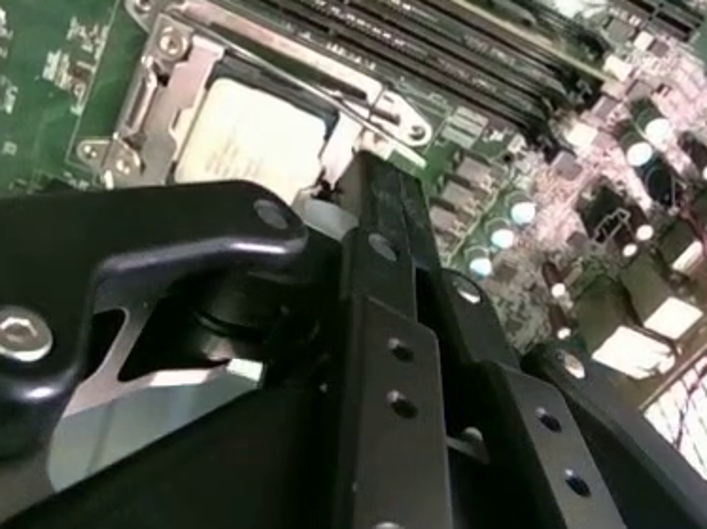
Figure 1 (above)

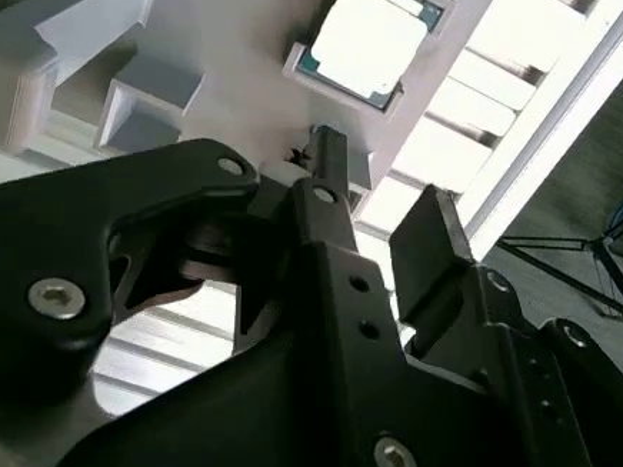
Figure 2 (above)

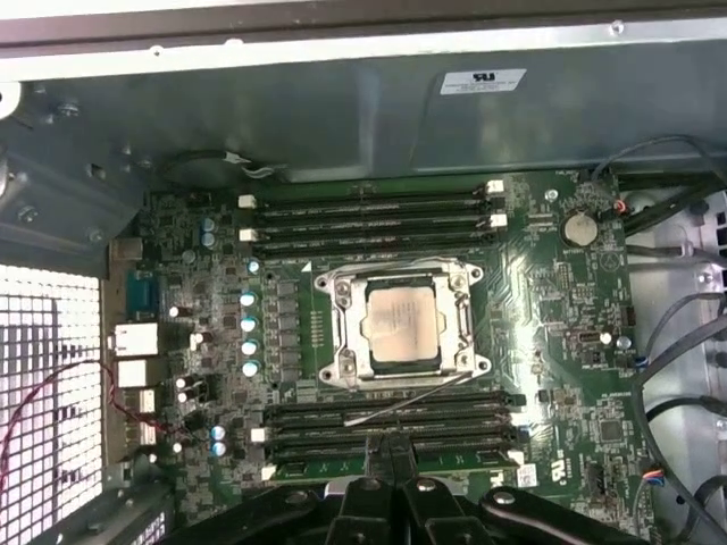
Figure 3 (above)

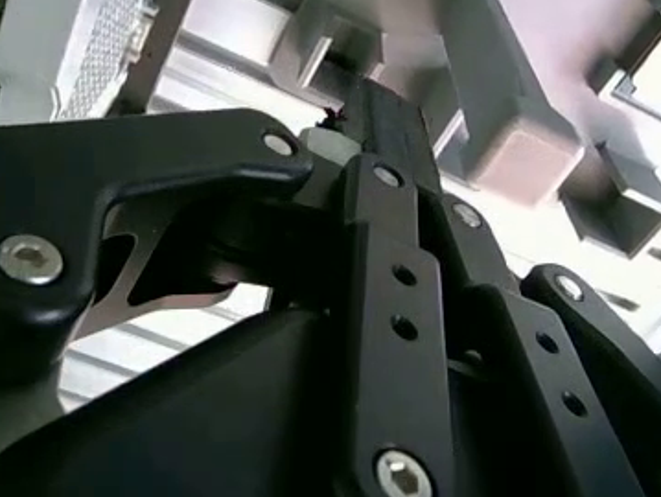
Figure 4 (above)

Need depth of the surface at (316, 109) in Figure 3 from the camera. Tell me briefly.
Its depth is about 0.190 metres.
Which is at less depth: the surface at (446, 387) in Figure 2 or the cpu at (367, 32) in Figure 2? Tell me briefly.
The surface at (446, 387) in Figure 2 is closer.
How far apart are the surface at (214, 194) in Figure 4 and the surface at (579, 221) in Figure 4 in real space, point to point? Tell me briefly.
Somewhere around 0.310 metres.
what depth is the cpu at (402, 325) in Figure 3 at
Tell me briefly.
Its depth is about 0.266 metres.
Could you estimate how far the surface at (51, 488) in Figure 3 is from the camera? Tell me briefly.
Maybe 0.192 metres.
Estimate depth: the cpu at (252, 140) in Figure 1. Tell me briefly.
About 0.237 metres.
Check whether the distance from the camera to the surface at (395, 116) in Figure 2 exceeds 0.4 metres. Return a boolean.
False
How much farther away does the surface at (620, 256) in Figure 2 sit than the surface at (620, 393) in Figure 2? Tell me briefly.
Looks like 1.194 metres.
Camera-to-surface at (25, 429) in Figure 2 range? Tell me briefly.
It's 0.064 metres away.
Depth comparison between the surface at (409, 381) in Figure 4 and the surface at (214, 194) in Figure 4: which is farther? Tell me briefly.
The surface at (214, 194) in Figure 4 is the farther one.
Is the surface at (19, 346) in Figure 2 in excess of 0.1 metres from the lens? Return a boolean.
False
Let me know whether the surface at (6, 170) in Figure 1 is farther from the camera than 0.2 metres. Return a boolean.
True
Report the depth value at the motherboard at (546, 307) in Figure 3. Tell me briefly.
0.276 metres, roughly.
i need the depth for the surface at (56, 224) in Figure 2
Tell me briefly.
Around 0.079 metres.
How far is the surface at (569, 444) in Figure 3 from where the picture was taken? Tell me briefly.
0.268 metres, roughly.
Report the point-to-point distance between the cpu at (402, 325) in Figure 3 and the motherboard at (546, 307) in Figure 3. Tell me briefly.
Roughly 0.090 metres in a straight line.
